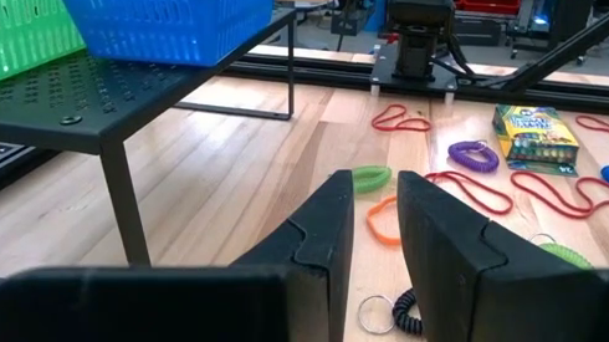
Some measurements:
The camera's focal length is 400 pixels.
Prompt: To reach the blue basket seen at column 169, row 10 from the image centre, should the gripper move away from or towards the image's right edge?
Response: Away from

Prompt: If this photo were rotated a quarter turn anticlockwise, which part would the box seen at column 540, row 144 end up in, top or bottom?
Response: Top

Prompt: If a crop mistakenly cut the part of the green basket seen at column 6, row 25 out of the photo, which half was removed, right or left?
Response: Left

